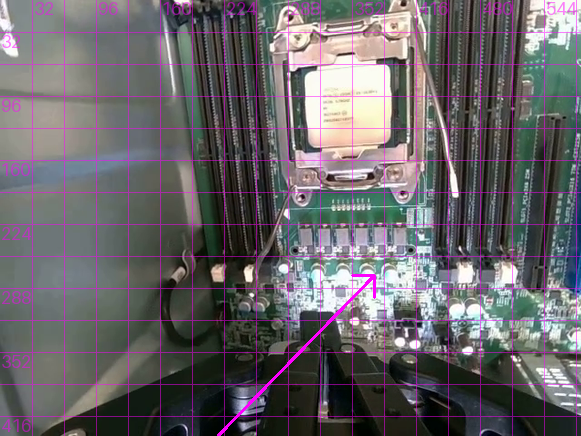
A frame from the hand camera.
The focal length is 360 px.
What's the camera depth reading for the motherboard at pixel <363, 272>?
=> Approximately 20.3 centimetres.
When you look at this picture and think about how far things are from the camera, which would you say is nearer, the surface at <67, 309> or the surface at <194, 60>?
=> The surface at <67, 309>.
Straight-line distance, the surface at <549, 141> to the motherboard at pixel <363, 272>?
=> Approximately 11.1 centimetres.
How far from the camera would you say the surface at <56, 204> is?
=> Approximately 12.4 centimetres.
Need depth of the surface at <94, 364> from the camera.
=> Approximately 14.1 centimetres.
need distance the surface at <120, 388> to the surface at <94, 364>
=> Approximately 2.0 centimetres.
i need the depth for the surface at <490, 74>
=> Approximately 16.9 centimetres.
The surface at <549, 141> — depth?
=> Approximately 16.6 centimetres.
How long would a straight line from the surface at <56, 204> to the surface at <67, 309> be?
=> Approximately 3.8 centimetres.
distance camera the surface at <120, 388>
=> Approximately 15.3 centimetres.
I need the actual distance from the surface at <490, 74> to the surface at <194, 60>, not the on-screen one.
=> Approximately 15.1 centimetres.
